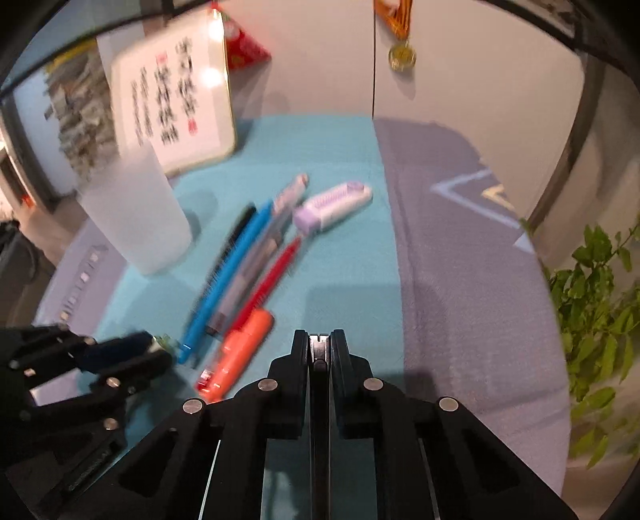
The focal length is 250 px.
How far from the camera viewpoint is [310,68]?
410 millimetres

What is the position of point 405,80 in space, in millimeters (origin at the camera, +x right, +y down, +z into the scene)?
(191, -417, 387)

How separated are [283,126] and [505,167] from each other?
566 millimetres

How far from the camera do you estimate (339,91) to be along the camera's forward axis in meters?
0.450

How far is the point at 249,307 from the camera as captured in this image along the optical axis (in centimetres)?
15.5

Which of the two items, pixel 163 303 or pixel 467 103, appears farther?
pixel 467 103

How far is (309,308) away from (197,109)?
0.971ft

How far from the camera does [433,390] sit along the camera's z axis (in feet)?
0.402

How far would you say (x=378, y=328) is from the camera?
5.89 inches

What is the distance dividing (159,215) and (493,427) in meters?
0.271

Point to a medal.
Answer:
(402, 56)

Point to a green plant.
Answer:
(596, 320)

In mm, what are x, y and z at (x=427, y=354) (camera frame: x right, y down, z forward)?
(68, 50, 136)

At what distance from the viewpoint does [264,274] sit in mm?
178

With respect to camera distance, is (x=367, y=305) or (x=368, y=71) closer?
(x=367, y=305)

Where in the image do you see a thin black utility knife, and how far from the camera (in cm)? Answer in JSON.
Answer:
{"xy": [319, 399], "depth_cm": 10.6}

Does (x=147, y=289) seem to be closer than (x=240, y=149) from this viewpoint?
Yes

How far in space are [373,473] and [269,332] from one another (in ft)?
0.353

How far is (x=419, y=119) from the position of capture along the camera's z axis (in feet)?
1.495

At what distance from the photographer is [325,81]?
0.435 metres
